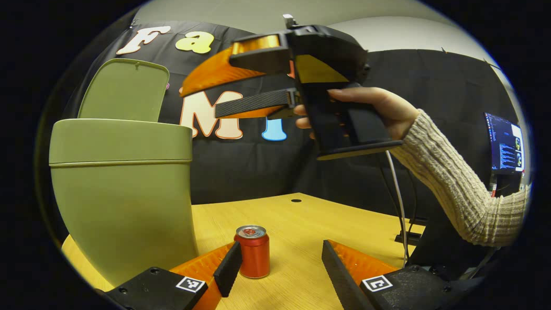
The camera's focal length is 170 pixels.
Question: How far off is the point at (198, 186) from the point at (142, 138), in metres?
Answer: About 0.622 meters.

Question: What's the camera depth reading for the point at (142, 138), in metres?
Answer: About 0.125 meters.

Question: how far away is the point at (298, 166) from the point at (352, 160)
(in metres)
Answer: About 0.345 meters.

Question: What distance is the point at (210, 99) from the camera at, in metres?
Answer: About 0.731 meters.

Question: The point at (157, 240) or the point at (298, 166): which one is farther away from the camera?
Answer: The point at (298, 166).

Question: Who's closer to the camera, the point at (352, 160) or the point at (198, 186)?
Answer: The point at (198, 186).

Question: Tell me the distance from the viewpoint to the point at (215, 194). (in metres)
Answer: About 0.723 meters.

